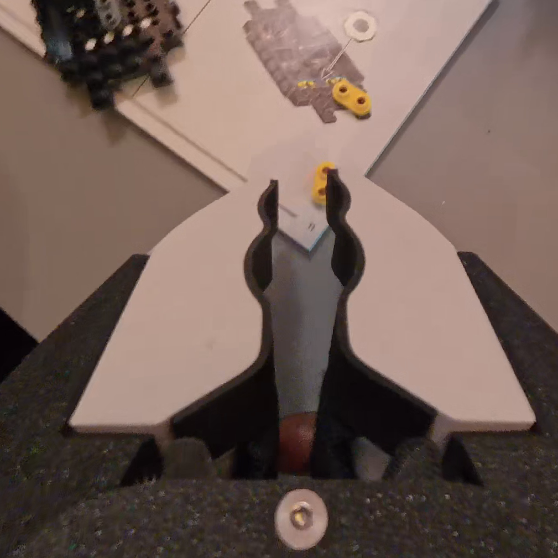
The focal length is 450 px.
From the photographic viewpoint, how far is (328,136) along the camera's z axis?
0.532ft

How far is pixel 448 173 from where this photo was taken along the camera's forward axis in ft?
0.515

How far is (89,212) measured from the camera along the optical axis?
178 mm

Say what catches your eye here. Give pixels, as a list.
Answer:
- yellow plate (321,181)

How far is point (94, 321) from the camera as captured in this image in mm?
84

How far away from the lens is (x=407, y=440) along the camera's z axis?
0.228 ft

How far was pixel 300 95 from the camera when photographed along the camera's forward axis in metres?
0.164

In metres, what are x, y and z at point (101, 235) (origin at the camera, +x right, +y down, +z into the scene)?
(-0.069, -0.020, 0.178)

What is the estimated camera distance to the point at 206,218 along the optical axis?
0.106 meters

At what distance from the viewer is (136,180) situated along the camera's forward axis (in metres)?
0.176

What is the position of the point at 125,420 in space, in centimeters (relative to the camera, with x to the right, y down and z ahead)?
(-2.2, 1.9, 6.9)
